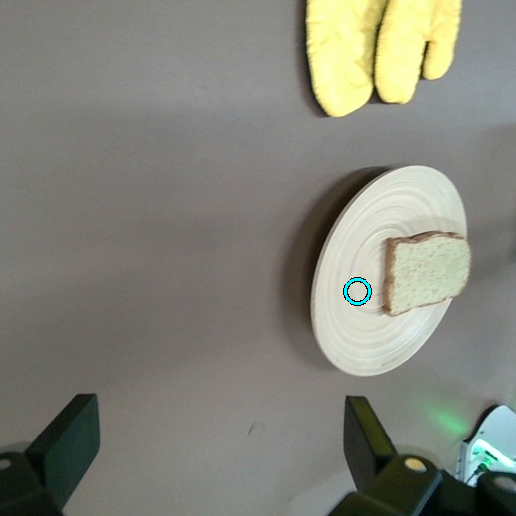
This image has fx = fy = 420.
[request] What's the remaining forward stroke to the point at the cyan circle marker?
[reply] approximately 41.7 cm
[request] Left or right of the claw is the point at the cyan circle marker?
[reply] right
